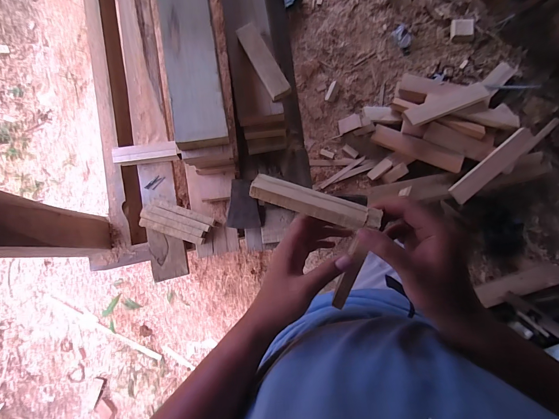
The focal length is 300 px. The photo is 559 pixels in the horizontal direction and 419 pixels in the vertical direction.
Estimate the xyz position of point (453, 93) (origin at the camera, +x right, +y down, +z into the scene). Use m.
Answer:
(0.782, -0.520, 1.341)

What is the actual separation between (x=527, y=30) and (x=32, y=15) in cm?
287.6

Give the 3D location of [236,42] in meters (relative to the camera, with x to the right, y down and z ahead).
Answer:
(-0.075, -0.289, 0.517)

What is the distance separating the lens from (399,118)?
52.56 inches

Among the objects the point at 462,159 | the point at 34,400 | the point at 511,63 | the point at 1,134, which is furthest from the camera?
the point at 1,134

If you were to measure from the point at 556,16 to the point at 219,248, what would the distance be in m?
1.918

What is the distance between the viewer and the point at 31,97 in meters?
1.914

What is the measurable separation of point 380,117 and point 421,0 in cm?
67.6

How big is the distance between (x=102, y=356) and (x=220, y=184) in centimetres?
153.9

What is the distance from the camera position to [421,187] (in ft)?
4.127

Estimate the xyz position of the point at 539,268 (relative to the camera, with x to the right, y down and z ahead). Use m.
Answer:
(0.999, 0.227, 1.153)

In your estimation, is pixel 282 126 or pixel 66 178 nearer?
pixel 282 126

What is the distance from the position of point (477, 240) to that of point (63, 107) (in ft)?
8.091

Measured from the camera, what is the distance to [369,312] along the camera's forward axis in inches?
17.55

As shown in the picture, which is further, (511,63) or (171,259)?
(511,63)

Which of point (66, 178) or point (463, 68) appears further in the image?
point (66, 178)

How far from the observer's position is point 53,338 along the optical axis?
168.0cm

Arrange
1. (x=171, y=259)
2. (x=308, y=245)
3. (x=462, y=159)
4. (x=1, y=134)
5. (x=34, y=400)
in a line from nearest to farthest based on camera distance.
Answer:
(x=308, y=245) → (x=171, y=259) → (x=462, y=159) → (x=34, y=400) → (x=1, y=134)

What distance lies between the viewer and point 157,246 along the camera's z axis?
0.653 m

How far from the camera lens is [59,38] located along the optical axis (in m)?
1.911

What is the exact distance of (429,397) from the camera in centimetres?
24.0

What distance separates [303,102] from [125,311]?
1.383m

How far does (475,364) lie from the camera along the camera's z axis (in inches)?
10.77
